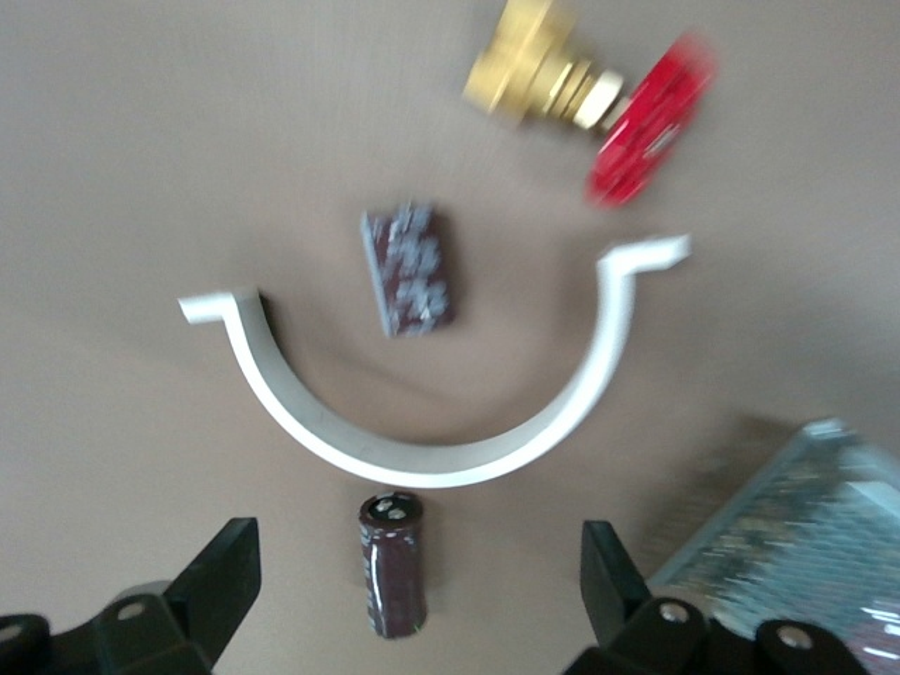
As a diptych made by cutting this image in two, which panel shows the brass valve, right or left?
(A) left
(B) right
Answer:
B
If a sideways scanning beam hits the small dark block at (409, 267) after the brass valve, is it travelling toward the right or left?
(A) right
(B) left
Answer:
B
Which is nearer to bumping into the bottom border of the picture: the brass valve or the small dark block at (409, 267)?
(A) the brass valve
(B) the small dark block
Answer:
B
Suppose the wrist-camera picture is spun 180 degrees. Of the white curved clip or the small dark block at (409, 267), which ends up closer to the image's top?
(A) the white curved clip
(B) the small dark block
Answer:
A
